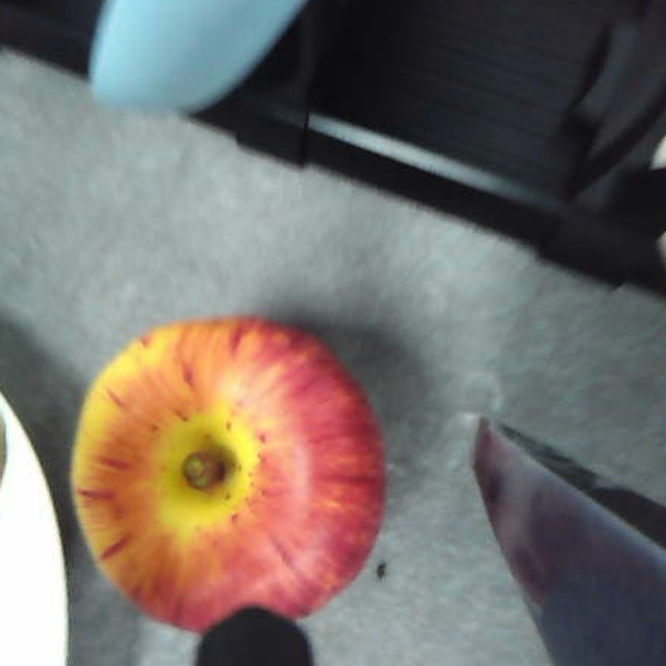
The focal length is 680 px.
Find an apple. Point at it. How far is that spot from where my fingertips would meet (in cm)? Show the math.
Where the fingertips would meet: at (242, 433), depth ≈ 13.4 cm
Apple: at (229, 462), depth ≈ 13.6 cm
Forward = object depth − fingertip depth = 13.6 − 13.4 = 0.2 cm
Right of the fingertips ≈ -0.3 cm
Down from the fingertips ≈ 0.6 cm
Distance = √(forward² + right² + down²) = √(0.2² + (-0.3)² + 0.6²) = 0.7 cm
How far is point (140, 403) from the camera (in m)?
0.139
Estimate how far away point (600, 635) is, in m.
0.097
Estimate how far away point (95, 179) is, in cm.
22.9
